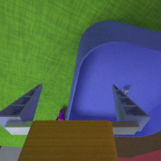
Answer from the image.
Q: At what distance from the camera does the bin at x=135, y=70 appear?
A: 0.216 m
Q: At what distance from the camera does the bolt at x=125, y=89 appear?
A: 0.242 m
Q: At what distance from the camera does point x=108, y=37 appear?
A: 0.120 m
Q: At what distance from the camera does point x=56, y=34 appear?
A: 0.170 m
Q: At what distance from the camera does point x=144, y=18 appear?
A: 0.151 m
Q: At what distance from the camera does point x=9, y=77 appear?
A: 0.236 m
